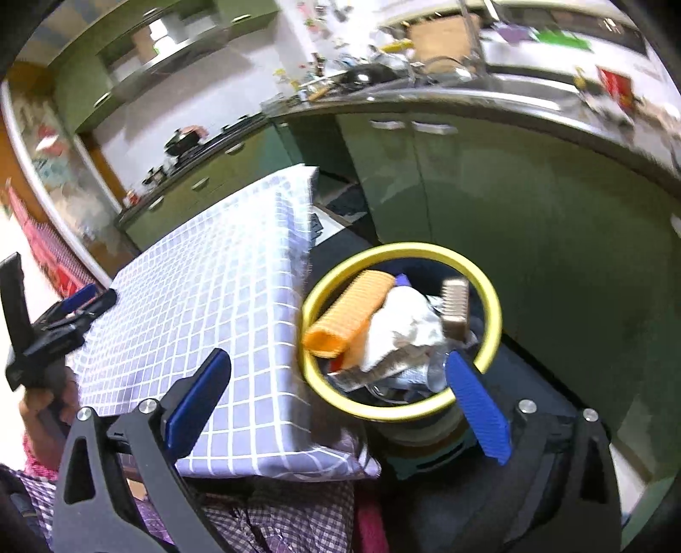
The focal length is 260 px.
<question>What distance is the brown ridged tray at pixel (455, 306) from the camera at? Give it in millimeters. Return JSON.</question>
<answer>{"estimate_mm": 240}</answer>
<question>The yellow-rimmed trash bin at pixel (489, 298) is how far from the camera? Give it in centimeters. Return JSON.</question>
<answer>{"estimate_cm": 24.8}</answer>
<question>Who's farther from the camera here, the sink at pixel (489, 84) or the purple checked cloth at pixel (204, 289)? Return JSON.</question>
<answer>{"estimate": "sink"}</answer>
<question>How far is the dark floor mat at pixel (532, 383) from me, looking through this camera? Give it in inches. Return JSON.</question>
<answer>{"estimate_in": 25.9}</answer>
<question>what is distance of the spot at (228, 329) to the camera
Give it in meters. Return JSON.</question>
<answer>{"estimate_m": 0.292}</answer>
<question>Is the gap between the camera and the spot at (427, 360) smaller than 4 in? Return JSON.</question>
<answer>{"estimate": false}</answer>
